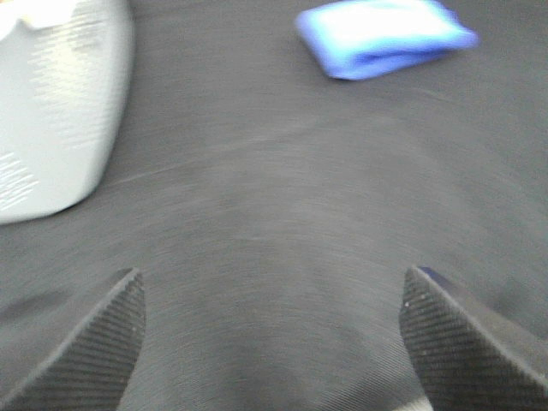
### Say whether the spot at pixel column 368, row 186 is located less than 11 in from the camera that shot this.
No

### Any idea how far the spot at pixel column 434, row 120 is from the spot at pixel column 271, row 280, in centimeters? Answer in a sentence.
The Euclidean distance from the spot at pixel column 434, row 120 to the spot at pixel column 271, row 280 measures 26.2 cm.

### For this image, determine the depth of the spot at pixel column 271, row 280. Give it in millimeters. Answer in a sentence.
From the lens, the spot at pixel column 271, row 280 is about 366 mm away.

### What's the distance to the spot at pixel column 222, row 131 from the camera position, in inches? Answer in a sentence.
The estimated depth of the spot at pixel column 222, row 131 from the camera is 18.4 in.

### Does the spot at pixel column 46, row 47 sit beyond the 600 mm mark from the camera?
No

